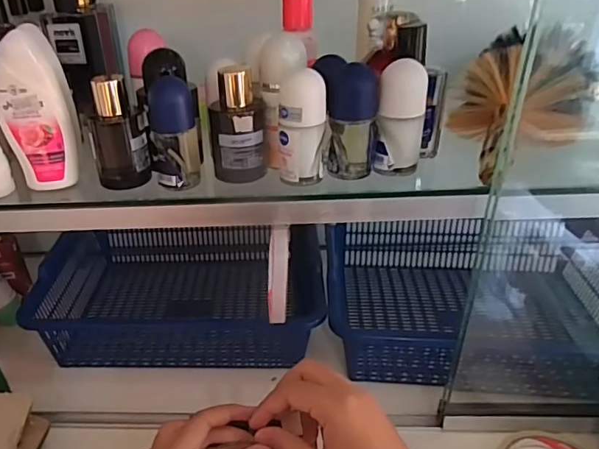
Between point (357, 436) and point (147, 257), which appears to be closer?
point (357, 436)

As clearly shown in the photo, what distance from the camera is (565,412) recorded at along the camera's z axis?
0.530m

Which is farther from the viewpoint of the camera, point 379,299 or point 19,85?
point 379,299

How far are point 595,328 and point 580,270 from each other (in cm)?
8.2

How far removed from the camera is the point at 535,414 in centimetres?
52.6

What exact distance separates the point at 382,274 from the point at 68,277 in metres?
0.435

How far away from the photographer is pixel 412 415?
1.747 feet

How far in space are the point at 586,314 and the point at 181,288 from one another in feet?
1.681

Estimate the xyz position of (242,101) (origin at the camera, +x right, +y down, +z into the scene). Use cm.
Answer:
(-4.7, -9.8, 40.5)

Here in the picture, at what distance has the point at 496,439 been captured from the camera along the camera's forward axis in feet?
1.641

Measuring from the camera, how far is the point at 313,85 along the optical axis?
39.1cm

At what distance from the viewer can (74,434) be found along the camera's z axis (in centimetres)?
46.9

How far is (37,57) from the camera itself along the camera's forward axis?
1.229 feet

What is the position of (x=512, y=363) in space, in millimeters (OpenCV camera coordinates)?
(232, 156, 603)

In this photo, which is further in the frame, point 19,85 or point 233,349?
point 233,349

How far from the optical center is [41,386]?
516 mm

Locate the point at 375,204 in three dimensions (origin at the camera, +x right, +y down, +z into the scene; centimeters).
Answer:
(5.7, -1.5, 41.3)

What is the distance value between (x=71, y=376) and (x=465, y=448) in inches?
16.41

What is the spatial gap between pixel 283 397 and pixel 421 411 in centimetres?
23.0

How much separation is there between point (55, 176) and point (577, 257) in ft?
2.084

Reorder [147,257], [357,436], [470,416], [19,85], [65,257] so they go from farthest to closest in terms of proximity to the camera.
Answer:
[147,257]
[65,257]
[470,416]
[19,85]
[357,436]

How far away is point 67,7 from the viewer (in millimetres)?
525

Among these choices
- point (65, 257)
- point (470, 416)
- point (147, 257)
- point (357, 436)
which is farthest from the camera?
point (147, 257)
